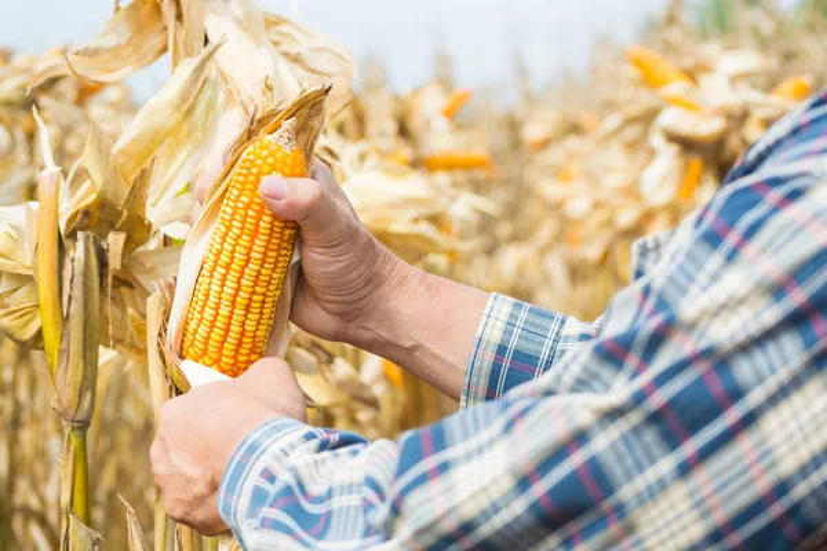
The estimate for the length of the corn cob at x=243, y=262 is 0.190 m.
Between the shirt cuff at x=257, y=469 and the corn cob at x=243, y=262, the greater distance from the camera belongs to the corn cob.
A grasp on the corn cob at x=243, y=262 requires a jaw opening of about 0.059 m.
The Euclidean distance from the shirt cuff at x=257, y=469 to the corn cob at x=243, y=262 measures 0.221 m.
